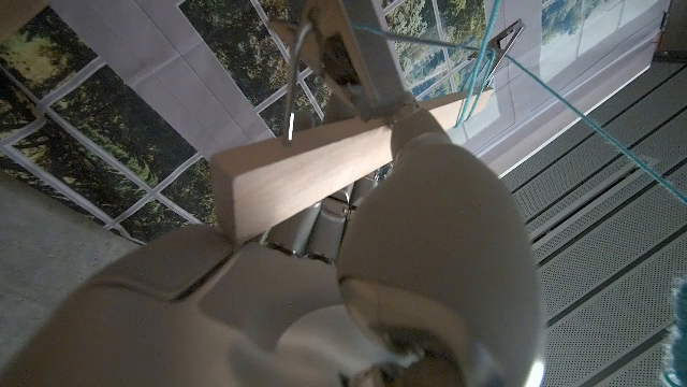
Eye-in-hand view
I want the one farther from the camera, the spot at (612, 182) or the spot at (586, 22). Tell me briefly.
The spot at (612, 182), by depth.

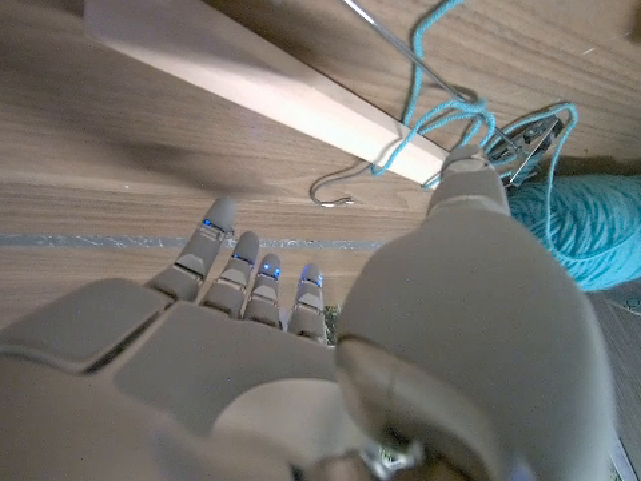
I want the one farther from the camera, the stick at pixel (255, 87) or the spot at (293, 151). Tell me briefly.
The spot at (293, 151), by depth.

